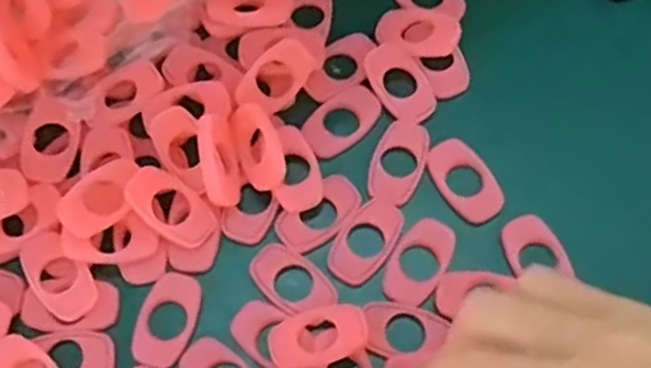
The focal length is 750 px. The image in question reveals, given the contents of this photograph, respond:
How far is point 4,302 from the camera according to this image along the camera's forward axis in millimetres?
249

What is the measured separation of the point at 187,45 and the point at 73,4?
0.047 metres

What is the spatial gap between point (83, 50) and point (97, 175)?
53mm

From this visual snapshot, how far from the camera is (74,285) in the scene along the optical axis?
25.2 cm

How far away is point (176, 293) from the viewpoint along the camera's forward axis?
255mm

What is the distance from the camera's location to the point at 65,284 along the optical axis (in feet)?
0.832

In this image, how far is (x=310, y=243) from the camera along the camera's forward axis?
0.259 metres

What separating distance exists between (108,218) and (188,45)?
75 mm

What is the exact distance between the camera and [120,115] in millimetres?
274

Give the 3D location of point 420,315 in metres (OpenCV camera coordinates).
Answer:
(0.032, 0.044, 0.249)

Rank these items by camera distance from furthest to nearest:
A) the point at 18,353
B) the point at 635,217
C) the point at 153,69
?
the point at 635,217 > the point at 153,69 > the point at 18,353

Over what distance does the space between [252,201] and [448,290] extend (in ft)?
0.254

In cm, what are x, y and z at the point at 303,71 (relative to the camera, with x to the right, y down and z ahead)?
(-0.8, -4.1, 27.8)

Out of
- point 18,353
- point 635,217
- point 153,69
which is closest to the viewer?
point 18,353

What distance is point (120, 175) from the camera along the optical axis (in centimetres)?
26.1

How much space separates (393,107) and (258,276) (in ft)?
0.267

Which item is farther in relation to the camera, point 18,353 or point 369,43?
point 369,43

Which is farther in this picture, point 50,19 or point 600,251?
point 600,251

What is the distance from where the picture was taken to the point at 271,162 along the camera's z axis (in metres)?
0.262

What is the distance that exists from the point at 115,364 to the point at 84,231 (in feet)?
0.152

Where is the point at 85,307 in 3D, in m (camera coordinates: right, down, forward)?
(-0.081, 0.042, 0.250)

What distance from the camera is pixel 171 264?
10.12 inches

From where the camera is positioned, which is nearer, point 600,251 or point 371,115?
point 371,115
